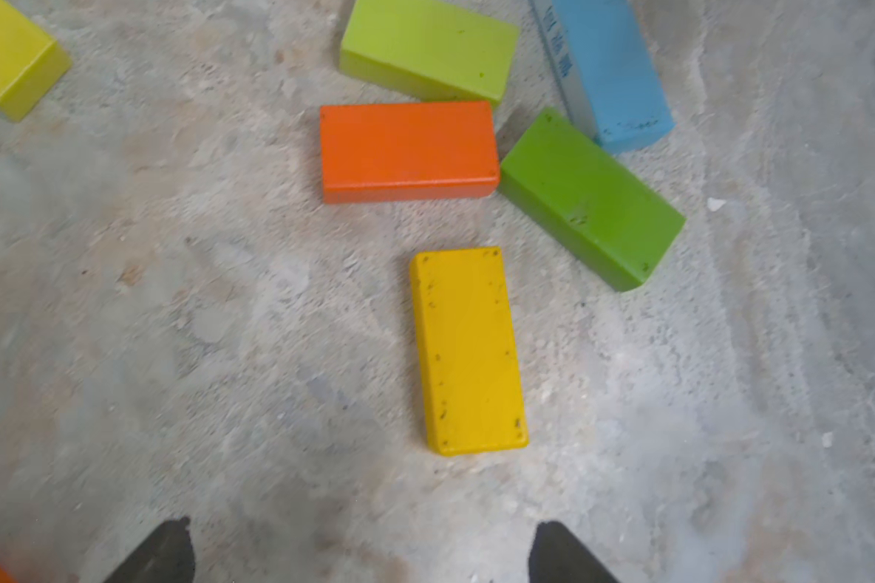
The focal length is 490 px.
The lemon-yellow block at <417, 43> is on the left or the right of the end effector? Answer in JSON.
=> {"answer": "right"}
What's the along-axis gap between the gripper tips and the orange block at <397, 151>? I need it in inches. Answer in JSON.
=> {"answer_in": 3.8}
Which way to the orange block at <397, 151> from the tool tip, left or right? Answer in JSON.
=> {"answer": "right"}
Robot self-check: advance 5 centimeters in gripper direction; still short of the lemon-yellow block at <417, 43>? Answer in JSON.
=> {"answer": true}
